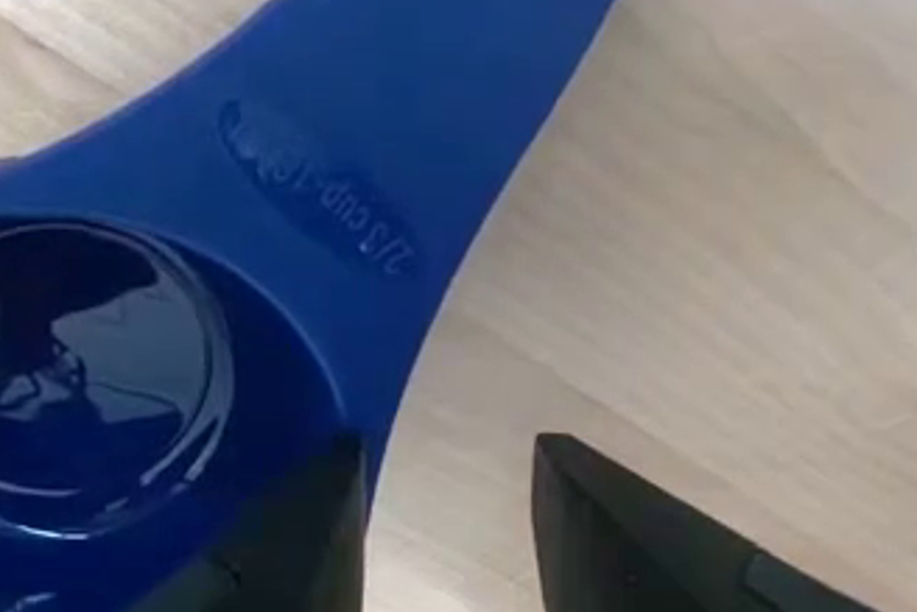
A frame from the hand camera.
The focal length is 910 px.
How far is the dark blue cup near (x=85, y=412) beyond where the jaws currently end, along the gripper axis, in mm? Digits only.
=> 26
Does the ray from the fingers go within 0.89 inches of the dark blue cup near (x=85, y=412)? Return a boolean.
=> false
